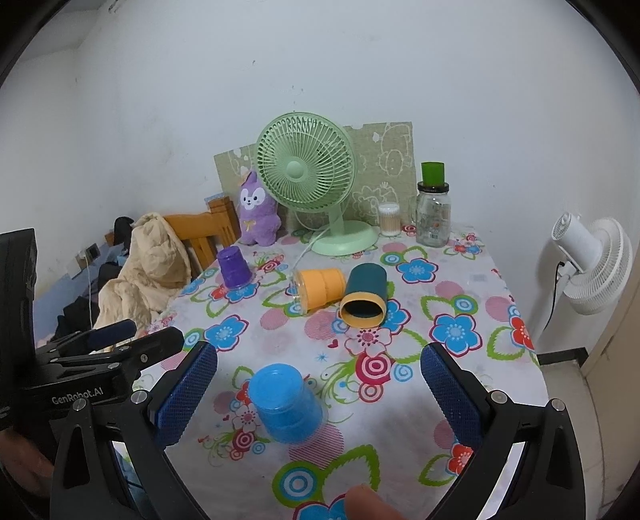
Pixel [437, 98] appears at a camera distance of 44 centimeters.
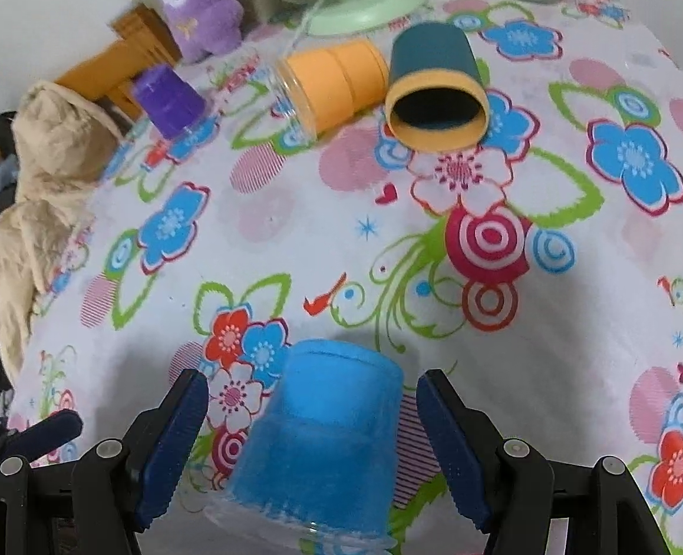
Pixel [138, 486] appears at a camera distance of 6 centimeters.
